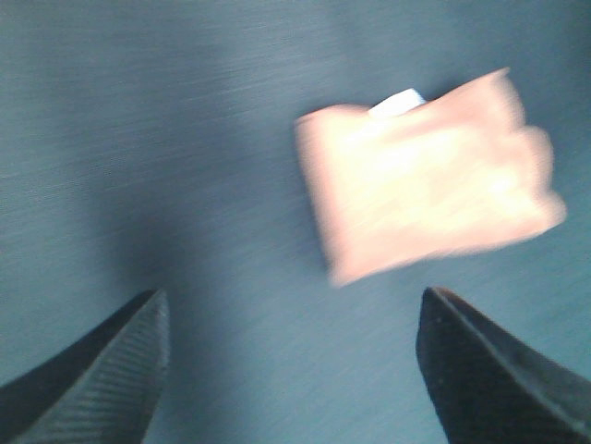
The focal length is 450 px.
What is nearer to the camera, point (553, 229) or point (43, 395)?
point (43, 395)

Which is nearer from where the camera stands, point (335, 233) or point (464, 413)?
point (464, 413)

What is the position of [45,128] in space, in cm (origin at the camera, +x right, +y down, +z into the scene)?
(-15.7, -4.6, 29.0)

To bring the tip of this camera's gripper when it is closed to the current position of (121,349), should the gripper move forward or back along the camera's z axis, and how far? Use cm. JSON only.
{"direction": "back", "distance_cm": 3.1}

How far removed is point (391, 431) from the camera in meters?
0.343

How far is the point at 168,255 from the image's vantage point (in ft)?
1.008

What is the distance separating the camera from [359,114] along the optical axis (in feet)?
1.149

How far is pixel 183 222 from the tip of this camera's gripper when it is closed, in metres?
0.205

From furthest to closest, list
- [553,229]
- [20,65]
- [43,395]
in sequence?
[553,229] → [20,65] → [43,395]

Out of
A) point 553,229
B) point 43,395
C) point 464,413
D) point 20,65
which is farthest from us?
point 553,229

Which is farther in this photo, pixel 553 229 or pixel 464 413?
pixel 553 229

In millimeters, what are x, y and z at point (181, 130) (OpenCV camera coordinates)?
(-77, -49, 314)

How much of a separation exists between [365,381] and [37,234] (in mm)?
246

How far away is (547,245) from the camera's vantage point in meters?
0.391

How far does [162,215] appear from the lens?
30.8cm

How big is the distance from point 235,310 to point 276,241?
55 millimetres

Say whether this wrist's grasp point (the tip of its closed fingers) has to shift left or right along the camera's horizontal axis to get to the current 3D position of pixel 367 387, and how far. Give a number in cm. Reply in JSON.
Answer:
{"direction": "right", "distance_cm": 5.4}

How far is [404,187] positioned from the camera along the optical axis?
14.01 inches

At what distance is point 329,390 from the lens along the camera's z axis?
1.090 ft

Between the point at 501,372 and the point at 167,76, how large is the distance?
11.29 inches

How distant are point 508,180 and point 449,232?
0.224 ft

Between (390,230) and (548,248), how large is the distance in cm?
14.9

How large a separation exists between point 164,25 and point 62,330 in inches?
8.29

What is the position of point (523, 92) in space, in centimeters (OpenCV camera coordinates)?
(19.7, -9.3, 39.5)

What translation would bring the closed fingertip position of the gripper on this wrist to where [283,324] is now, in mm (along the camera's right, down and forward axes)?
(-7, 56, 205)

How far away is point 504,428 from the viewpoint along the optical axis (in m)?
0.079

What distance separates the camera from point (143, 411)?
10.2 cm
